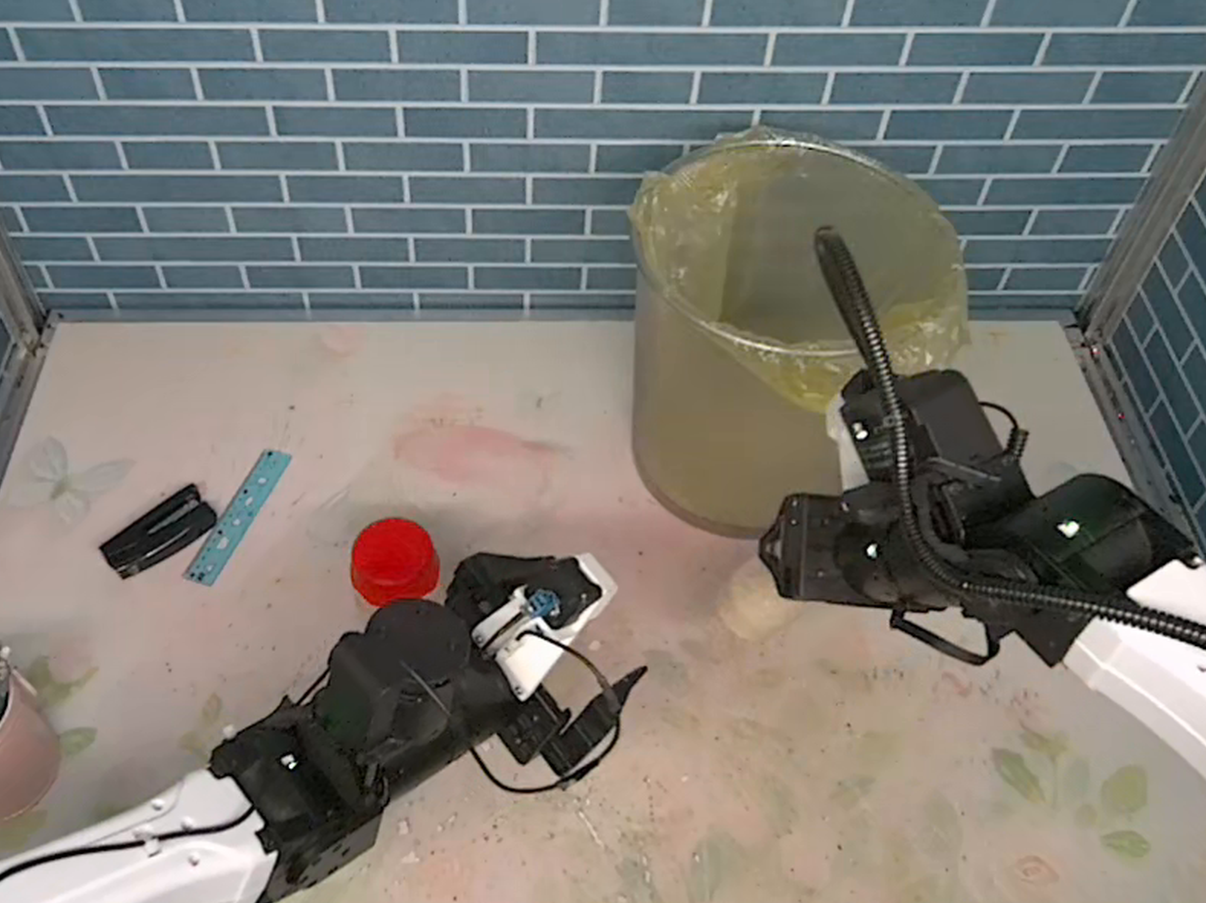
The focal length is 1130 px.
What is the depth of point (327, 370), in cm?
119.5
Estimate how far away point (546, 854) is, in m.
0.872
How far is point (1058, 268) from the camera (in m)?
1.231
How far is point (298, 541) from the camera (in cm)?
106.1
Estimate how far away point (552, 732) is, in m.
0.676
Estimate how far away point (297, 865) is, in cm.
58.3
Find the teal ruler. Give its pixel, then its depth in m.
(245, 509), 1.074 m
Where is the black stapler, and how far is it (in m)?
(176, 521), 1.030 m
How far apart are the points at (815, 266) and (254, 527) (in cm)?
63.6
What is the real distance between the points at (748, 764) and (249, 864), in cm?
49.0
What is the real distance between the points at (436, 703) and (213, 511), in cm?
52.4
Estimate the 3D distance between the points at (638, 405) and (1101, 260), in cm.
56.9
